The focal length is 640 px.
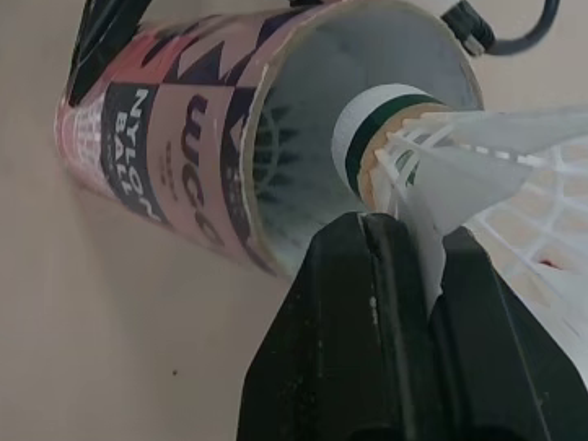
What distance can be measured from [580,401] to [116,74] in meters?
0.159

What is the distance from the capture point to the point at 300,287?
0.238 feet

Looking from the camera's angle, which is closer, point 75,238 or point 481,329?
point 481,329

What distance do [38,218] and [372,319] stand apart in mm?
205

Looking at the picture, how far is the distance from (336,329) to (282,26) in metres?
0.080

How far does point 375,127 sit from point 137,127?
7.7 centimetres

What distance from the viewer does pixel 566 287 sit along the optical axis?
0.383 ft

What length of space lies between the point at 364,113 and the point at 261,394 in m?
0.067

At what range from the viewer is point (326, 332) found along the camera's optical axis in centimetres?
6.5

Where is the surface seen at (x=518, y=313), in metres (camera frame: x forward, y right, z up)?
(0.069, 0.025, -0.010)

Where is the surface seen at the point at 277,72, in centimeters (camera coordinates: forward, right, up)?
(12.7, -0.3, 3.0)

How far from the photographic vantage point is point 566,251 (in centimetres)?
11.5

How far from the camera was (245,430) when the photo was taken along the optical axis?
6.4cm

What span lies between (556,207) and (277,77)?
6.1 cm

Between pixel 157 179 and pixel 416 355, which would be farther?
pixel 157 179

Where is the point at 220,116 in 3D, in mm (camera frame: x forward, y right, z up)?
(129, -15, 21)

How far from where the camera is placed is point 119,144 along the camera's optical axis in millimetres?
175

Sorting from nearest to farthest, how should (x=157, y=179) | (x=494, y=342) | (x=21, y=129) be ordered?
(x=494, y=342)
(x=157, y=179)
(x=21, y=129)

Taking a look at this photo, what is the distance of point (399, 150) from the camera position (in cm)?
10.0

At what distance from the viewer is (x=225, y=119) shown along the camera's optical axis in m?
0.127

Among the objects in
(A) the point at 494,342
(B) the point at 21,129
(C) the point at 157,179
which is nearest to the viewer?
(A) the point at 494,342

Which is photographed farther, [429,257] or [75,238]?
[75,238]

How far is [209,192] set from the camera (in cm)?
13.6
